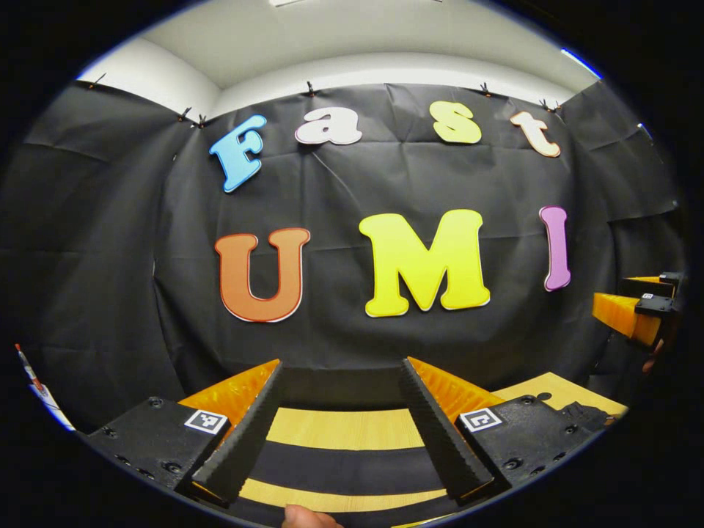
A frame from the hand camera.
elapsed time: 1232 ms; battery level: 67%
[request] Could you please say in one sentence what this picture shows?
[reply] It shows a gripper's orange and black fingers in front of a black cloth with colourful letters reading "Fast UMI".
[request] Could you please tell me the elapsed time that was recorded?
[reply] The recorded elapsed time is 1232 ms.
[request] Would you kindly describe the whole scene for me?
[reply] A fisheye view shows colourful letters spelling "Fast UMI" on a black cloth backdrop. In the foreground, two orange and black gripper fingers with square markers reach over a light wooden surface with dark stripes. Part of a similar orange and black device is visible at the right edge, and a fingertip shows at the bottom.
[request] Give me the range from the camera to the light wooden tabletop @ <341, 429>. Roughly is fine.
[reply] about 41 centimetres
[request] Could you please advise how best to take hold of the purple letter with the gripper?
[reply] Gently, by its narrow middle.
